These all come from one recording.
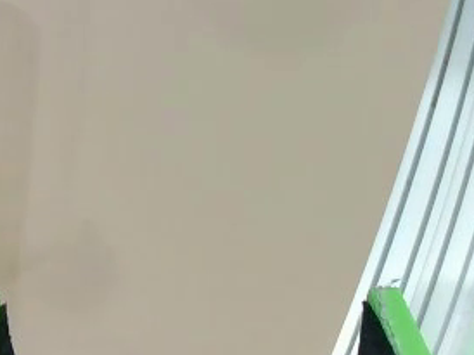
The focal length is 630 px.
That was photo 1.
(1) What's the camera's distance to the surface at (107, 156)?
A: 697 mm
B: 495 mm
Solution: B
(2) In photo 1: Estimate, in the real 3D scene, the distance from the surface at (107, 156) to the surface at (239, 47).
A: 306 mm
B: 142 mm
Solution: B
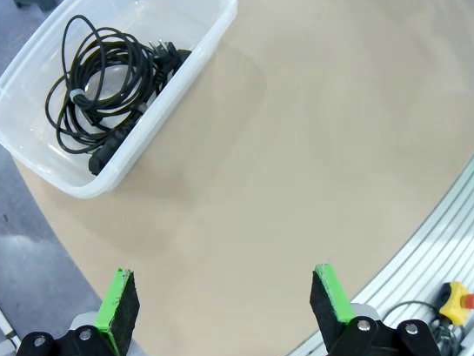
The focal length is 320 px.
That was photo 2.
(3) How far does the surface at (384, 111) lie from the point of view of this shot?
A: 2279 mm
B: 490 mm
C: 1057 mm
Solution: B
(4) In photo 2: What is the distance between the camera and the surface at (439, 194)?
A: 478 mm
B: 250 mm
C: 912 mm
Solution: A
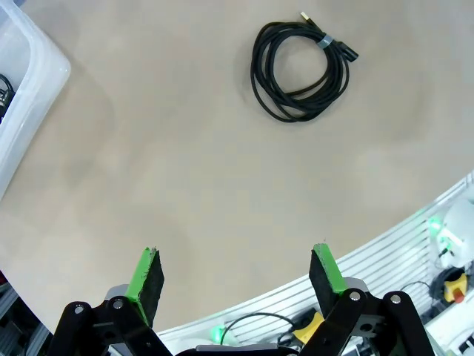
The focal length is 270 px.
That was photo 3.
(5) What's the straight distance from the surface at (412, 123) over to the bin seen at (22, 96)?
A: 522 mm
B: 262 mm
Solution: A
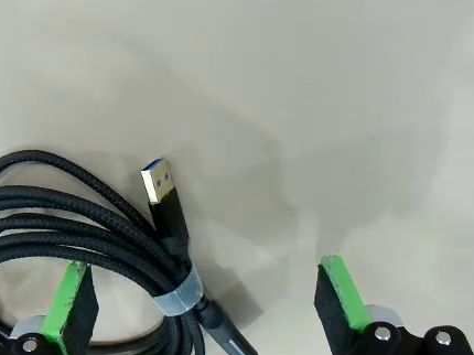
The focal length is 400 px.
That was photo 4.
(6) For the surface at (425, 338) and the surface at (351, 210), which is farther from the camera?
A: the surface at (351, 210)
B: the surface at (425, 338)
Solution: A
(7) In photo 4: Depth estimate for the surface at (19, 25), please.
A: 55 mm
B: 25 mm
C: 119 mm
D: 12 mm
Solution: C
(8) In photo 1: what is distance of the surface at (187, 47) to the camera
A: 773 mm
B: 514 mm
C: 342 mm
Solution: B
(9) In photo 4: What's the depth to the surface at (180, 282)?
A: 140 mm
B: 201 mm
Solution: A
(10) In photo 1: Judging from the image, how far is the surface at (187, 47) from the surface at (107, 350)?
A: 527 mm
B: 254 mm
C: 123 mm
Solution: B
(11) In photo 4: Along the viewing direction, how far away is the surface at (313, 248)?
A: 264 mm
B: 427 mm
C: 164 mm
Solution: C
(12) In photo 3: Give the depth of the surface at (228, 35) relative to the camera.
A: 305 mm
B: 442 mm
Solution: A
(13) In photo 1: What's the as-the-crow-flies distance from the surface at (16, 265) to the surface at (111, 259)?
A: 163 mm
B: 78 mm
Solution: B
